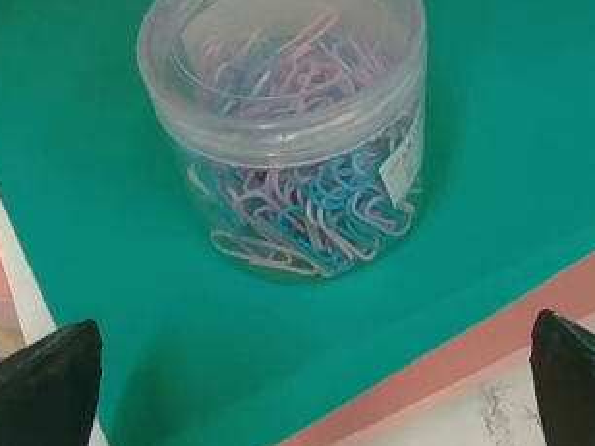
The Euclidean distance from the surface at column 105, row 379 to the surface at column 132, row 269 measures three centimetres.
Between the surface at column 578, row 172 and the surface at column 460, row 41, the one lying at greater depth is the surface at column 460, row 41.
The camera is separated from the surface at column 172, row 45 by sixteen centimetres.
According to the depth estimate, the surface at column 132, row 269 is nineteen centimetres from the camera.
